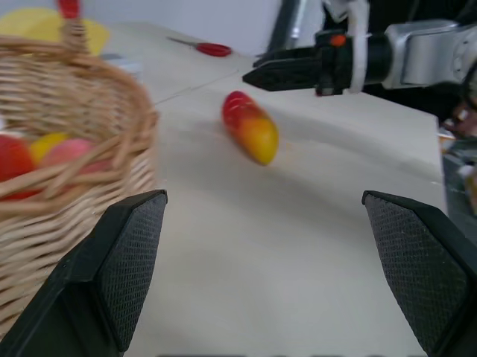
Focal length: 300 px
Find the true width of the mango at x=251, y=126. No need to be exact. The mango at x=251, y=126: about 2 in.
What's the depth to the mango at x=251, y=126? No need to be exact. Somewhere near 13 in.
